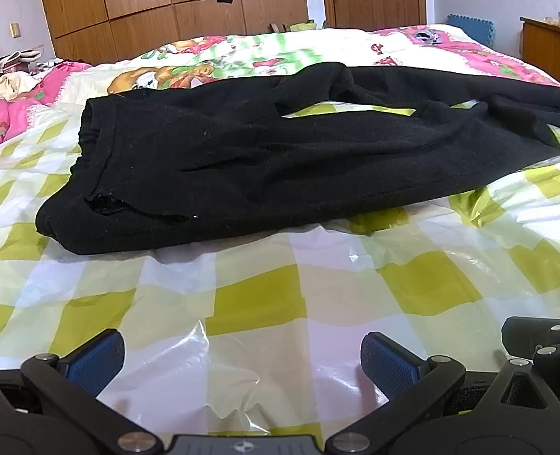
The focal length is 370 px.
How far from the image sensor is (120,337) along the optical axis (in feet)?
0.413

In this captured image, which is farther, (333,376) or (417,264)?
(417,264)

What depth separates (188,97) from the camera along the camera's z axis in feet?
1.712

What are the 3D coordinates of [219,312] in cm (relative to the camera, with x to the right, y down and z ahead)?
(-3.5, 5.0, 20.7)

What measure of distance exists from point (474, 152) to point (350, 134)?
14.7 cm

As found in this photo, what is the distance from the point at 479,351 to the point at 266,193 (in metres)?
0.207

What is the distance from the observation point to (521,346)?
0.133 m

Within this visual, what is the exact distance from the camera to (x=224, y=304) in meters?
0.215

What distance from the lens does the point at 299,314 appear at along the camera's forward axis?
0.195 m

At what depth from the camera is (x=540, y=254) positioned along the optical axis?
23.2 centimetres

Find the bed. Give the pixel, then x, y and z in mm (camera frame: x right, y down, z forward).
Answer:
[264,300], at (-9, 43, 210)

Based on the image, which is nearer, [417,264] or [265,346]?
[265,346]

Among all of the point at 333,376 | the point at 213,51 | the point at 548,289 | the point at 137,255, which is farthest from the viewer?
the point at 213,51

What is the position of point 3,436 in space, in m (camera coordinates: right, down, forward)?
(-0.051, 0.039, 0.044)

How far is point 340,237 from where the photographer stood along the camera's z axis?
0.269m

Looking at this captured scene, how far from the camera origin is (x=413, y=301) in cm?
20.3

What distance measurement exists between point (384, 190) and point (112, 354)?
10.01 inches

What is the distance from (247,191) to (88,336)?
0.175 m

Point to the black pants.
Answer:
[289,158]
